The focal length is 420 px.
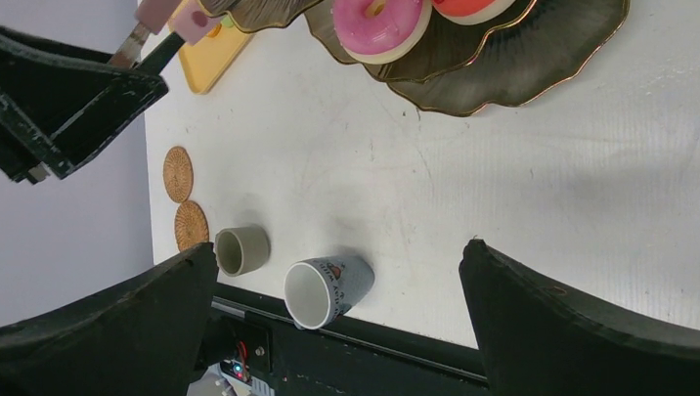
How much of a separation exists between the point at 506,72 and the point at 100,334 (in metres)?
0.35

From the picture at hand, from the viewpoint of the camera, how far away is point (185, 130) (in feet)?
2.38

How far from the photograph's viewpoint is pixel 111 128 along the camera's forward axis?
0.25m

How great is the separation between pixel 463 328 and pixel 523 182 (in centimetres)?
15.4

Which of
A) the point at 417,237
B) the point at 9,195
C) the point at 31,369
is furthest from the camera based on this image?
the point at 9,195

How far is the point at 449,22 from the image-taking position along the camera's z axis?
10.45 inches

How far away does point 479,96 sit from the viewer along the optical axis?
0.36 meters

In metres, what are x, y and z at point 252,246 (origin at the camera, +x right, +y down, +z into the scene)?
(-0.132, 0.066, 0.570)

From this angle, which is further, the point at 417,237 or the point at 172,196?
the point at 172,196

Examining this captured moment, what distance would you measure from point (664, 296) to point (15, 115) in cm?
42.6

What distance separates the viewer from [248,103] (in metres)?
0.61

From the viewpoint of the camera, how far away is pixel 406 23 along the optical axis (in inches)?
10.49

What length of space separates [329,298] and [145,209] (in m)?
0.62

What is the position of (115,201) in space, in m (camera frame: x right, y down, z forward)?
(-0.466, 0.008, 0.826)

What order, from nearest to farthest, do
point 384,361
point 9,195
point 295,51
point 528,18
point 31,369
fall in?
point 31,369, point 528,18, point 384,361, point 295,51, point 9,195

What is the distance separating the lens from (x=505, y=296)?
110 millimetres

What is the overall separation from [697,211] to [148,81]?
0.38m

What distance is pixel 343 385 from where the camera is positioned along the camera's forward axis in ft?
1.73

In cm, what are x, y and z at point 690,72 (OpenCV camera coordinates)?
(23.5, -8.6, 29.3)

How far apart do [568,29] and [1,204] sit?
857 mm

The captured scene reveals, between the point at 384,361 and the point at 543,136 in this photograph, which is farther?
the point at 384,361

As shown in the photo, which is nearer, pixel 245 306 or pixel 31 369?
pixel 31 369

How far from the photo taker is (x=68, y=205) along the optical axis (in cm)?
76.9
